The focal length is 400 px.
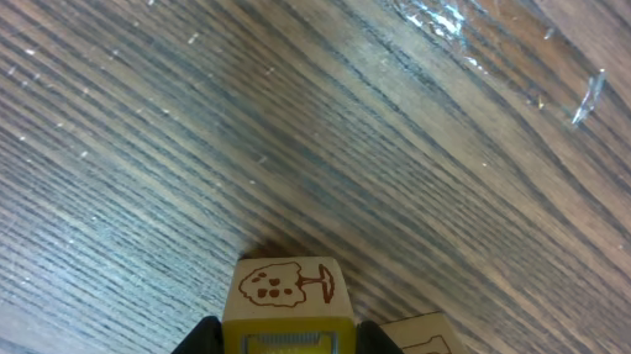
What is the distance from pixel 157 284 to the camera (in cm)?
11.7

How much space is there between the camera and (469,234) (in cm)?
12.1

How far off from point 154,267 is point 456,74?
100mm

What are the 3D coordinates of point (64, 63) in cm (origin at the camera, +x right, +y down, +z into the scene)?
(-6.4, -2.9, 10.0)

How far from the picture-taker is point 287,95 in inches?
4.19

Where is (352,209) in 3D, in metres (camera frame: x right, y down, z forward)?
(0.011, 0.009, 0.116)

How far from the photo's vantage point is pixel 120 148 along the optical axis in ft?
0.348

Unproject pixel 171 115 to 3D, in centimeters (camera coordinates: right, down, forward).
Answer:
(-3.8, -1.6, 10.5)

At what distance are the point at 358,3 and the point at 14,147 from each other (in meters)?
0.098

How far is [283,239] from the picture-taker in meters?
0.116

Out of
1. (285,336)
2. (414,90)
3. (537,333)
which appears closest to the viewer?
(285,336)

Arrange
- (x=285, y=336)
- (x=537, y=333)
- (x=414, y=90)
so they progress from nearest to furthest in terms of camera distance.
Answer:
(x=285, y=336)
(x=414, y=90)
(x=537, y=333)

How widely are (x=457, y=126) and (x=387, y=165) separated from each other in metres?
0.022

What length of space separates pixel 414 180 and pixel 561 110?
0.146 ft

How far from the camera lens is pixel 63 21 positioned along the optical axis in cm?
9.8

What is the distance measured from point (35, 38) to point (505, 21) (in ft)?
0.392

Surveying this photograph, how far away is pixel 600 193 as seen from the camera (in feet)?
0.396

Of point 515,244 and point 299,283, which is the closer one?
point 299,283

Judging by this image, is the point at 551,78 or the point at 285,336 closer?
the point at 285,336

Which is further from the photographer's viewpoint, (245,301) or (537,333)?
(537,333)

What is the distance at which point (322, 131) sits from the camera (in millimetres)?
109

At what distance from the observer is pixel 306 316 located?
8.8 centimetres

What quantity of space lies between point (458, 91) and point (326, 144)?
3.8 centimetres
